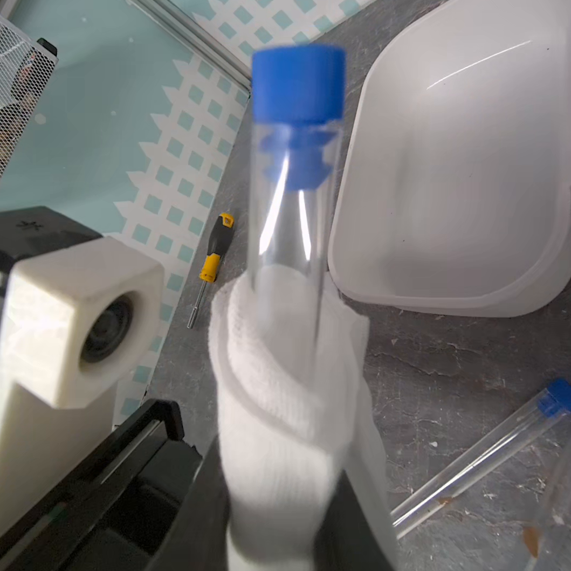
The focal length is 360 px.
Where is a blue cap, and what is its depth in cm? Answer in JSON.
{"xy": [297, 74], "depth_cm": 5.6}
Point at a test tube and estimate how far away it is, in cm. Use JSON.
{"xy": [556, 402], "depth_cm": 20.2}
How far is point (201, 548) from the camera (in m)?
0.060
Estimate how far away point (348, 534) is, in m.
0.062
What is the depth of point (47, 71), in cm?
49.5
